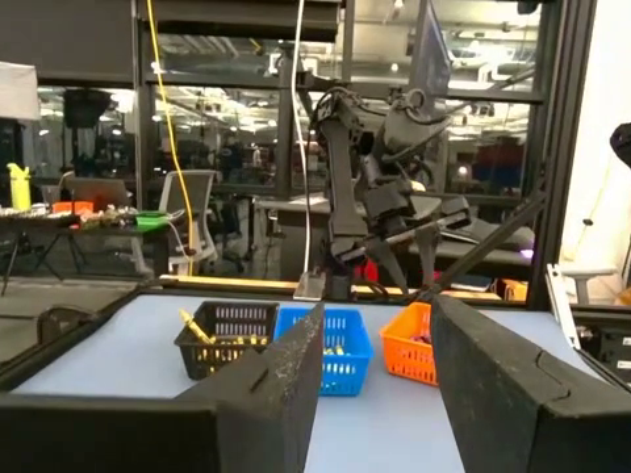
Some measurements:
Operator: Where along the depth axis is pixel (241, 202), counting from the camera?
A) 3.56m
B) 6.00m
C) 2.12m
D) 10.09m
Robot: A)
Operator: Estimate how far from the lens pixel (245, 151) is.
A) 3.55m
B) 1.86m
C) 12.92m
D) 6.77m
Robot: A)
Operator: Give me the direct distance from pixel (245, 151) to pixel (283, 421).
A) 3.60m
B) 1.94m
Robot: A)
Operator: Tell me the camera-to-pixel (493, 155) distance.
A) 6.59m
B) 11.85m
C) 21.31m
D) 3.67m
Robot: D)
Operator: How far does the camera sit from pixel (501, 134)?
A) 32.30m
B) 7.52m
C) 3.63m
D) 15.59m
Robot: C)
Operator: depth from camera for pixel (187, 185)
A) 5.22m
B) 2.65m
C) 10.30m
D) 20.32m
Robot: B)
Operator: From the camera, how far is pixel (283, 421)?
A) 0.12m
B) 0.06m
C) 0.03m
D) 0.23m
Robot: B)
